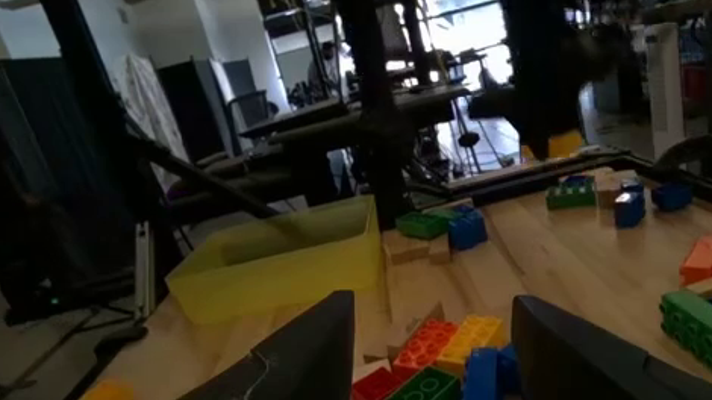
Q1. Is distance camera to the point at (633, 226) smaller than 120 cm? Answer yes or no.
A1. Yes.

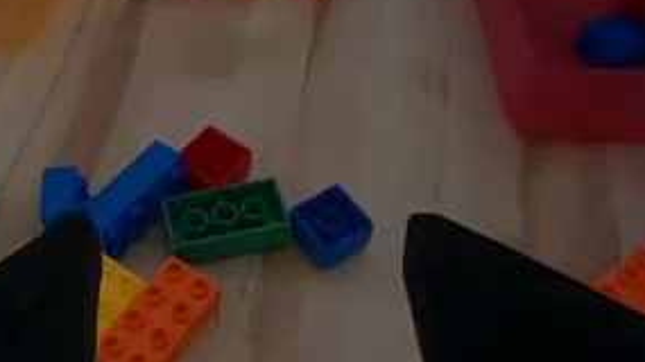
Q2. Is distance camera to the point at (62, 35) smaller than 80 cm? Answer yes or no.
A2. Yes.

